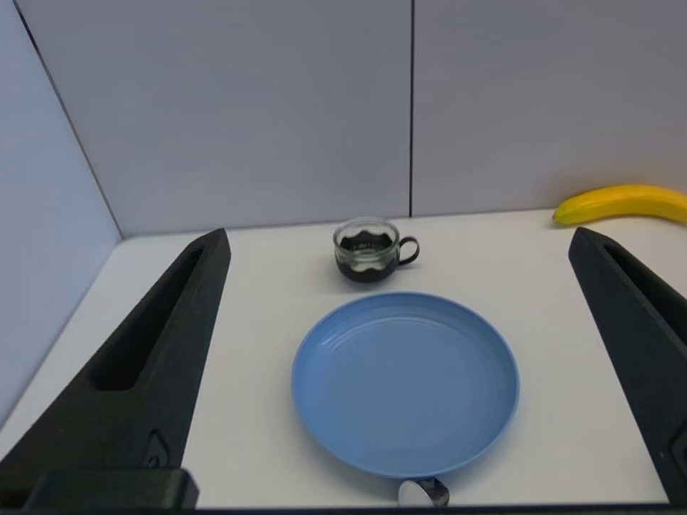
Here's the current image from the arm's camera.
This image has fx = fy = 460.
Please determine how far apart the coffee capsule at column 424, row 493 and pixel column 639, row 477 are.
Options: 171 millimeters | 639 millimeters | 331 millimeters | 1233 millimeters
171 millimeters
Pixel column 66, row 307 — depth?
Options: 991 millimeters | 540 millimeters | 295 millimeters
540 millimeters
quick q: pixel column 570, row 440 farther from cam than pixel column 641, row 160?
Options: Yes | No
No
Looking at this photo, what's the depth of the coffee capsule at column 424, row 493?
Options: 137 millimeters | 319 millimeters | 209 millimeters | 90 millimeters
319 millimeters
